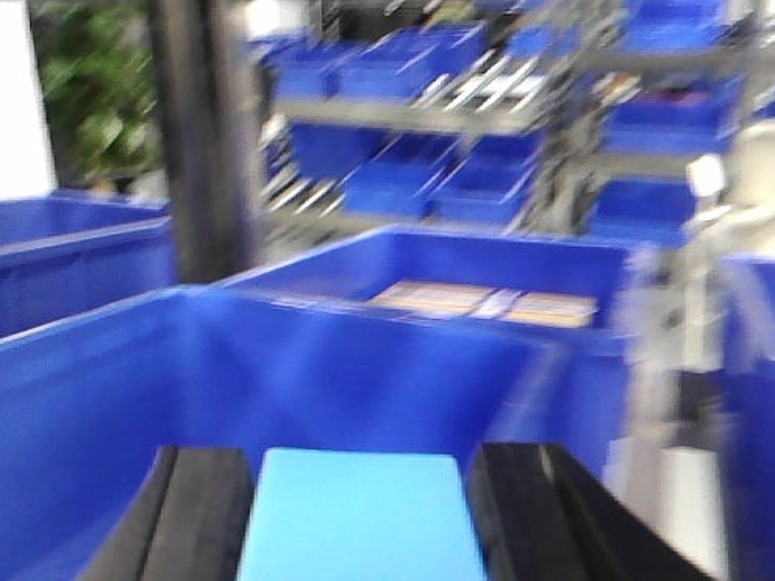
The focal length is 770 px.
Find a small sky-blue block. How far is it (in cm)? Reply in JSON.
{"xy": [360, 553], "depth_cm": 9.1}
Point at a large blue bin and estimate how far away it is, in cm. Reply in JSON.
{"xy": [91, 459], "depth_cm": 56.8}
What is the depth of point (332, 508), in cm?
9.8
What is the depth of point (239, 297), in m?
0.64
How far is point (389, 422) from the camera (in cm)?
60.6
